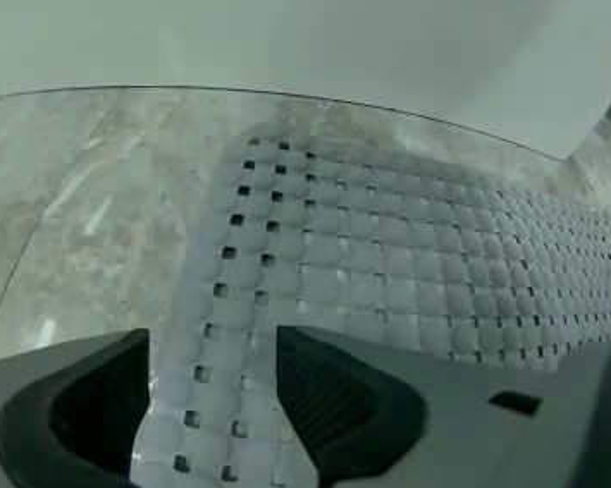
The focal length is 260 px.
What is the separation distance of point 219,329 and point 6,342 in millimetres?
166

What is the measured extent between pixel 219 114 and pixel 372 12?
0.189 m

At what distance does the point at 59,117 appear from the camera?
0.197 meters

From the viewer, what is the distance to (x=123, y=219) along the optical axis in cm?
17.2

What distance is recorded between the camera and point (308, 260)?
19.4cm

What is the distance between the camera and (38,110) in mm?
193

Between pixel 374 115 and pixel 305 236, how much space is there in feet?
0.624

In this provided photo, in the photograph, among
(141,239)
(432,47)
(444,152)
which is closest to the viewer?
(141,239)

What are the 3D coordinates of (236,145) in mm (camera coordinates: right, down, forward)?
(-61, -92, 225)

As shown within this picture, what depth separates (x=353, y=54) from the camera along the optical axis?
0.241m

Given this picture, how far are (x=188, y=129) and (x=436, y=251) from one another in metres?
0.257

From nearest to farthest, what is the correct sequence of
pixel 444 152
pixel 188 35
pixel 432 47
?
pixel 188 35, pixel 432 47, pixel 444 152

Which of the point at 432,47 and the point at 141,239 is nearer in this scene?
the point at 141,239

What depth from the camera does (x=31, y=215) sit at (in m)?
0.147

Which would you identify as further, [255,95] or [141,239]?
[255,95]

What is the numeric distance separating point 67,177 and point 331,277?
0.254 meters

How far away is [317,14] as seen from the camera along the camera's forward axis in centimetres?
19.9

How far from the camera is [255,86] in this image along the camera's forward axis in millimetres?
270

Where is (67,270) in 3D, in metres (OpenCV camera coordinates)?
(-0.174, 0.028, 0.143)

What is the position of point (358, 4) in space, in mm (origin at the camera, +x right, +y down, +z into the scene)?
(68, -217, 192)

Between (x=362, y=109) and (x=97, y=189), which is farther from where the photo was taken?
(x=362, y=109)

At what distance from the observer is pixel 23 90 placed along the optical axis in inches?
7.62

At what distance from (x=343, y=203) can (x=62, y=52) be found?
1.248ft
